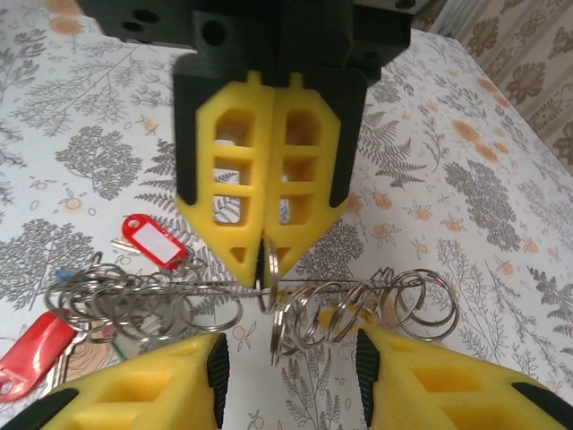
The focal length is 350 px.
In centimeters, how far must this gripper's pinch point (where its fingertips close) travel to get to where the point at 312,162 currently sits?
5.2

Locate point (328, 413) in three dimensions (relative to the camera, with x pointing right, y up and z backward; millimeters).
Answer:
(24, -121, -211)

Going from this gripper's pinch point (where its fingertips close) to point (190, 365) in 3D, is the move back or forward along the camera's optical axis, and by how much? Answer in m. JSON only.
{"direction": "back", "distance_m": 0.022}

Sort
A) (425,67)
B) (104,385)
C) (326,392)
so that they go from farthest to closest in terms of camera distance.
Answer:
(425,67) → (326,392) → (104,385)

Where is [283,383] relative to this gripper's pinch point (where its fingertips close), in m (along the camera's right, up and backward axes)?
(-0.005, -0.068, -0.120)

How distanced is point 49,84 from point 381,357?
13.56 inches

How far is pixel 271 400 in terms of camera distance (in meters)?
0.20

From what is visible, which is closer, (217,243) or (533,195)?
(217,243)

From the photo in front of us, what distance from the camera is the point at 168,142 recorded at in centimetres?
29.7

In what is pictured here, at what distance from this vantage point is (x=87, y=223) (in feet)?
0.77

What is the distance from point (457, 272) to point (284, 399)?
194 millimetres

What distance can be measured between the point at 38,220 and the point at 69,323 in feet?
0.26

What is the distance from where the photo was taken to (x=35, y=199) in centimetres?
23.3

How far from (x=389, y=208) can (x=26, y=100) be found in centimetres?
32.4

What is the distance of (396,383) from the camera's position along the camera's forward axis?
0.06m

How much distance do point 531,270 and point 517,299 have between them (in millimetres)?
49

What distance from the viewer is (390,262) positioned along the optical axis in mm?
294

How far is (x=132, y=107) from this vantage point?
0.31 meters

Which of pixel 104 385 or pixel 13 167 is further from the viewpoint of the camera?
pixel 13 167

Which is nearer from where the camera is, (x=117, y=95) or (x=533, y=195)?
(x=117, y=95)

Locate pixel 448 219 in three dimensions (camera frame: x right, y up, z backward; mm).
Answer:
(159, -5, -349)

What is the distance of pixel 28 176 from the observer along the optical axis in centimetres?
24.0

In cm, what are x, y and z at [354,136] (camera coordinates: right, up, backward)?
(1.9, 2.2, -10.0)

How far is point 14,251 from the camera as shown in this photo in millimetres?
210

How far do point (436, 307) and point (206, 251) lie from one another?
0.19 m

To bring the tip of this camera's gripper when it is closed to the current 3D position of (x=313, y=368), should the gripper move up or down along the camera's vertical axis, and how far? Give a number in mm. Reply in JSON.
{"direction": "down", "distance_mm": 63}

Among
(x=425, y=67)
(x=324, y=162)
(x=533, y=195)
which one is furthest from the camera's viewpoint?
(x=425, y=67)
